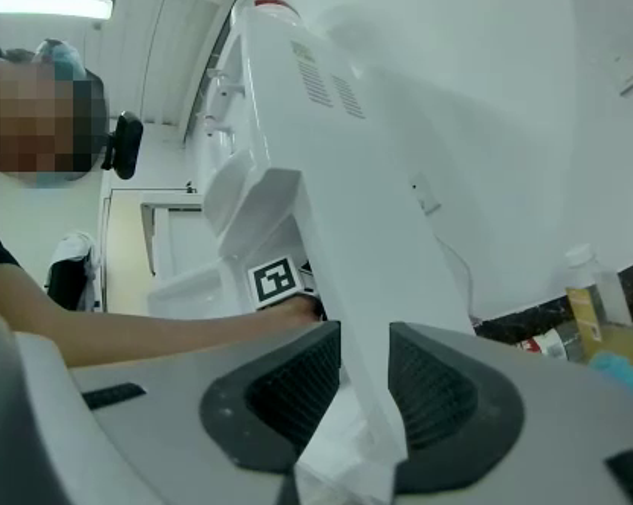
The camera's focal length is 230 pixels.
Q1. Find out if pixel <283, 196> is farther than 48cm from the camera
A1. Nope

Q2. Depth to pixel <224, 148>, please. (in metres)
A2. 0.484m

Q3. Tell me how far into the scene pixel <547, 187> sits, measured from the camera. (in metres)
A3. 0.255m

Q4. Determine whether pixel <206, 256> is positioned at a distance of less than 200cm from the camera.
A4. Yep

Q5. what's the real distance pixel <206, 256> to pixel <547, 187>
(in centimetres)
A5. 99.7cm

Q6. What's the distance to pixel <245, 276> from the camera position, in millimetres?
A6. 459mm

